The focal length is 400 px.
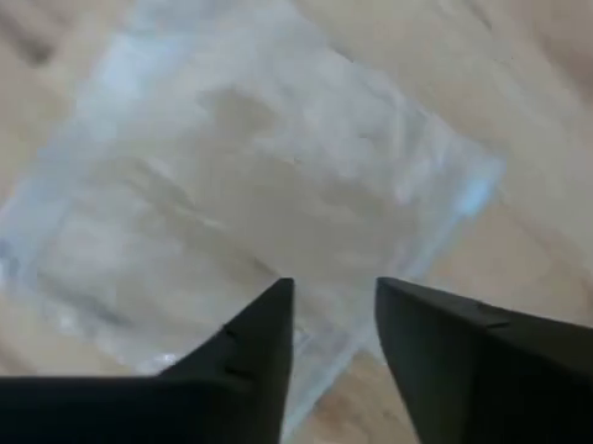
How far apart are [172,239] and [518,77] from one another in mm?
153

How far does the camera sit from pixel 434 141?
161mm

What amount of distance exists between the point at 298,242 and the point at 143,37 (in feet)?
0.325

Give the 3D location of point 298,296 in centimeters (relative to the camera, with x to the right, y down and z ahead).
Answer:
(0.1, 3.1, 16.8)

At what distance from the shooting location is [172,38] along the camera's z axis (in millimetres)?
152

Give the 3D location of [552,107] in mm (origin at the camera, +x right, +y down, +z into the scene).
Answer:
(103, -46, 161)

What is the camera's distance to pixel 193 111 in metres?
0.156

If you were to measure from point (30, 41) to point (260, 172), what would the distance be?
0.100 metres

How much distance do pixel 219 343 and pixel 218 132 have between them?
107mm

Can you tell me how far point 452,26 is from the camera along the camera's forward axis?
0.155m

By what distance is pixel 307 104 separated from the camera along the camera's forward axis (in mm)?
157

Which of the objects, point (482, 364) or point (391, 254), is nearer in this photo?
point (482, 364)

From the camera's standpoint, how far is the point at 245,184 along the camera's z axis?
16.1 cm

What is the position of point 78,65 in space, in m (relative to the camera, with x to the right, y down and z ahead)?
(-0.084, -0.060, 0.153)

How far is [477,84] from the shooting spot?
0.159m

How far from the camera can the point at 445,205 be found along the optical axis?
165 millimetres

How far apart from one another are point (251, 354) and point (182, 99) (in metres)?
0.121

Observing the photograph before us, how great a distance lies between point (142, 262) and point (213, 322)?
3.8cm

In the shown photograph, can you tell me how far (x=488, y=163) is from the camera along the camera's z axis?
16.3 centimetres
